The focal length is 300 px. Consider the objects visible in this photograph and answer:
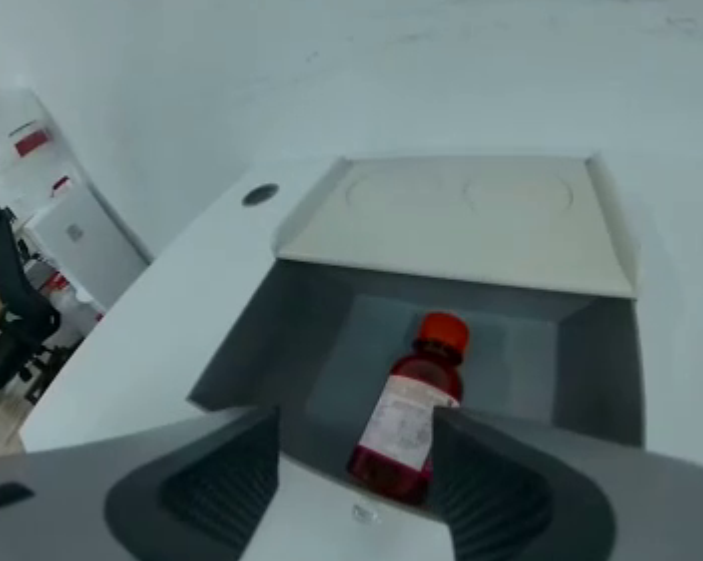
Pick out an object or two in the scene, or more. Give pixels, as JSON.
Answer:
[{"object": "bottle", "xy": [406, 412]}]

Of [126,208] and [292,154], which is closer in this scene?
[292,154]

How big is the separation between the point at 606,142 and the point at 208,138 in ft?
2.11

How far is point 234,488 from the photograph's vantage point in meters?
0.07

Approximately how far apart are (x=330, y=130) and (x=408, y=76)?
14.6 centimetres

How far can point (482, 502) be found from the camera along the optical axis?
0.215 feet

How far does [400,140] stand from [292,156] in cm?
19.2

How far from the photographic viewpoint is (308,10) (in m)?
0.30

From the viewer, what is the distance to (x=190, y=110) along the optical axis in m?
0.48

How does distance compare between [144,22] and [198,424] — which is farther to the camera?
[144,22]

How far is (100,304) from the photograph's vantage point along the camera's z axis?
0.91 meters

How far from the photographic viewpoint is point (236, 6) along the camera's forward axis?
0.32m

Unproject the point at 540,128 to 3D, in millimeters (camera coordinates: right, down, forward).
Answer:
(226, -179, 299)

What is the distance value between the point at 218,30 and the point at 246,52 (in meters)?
0.06

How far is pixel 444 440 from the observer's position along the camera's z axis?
0.09 m

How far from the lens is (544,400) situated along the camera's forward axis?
206 mm

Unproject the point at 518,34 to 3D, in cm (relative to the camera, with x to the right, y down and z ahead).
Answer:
(17.9, -25.9, 23.7)

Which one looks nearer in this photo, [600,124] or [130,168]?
[600,124]
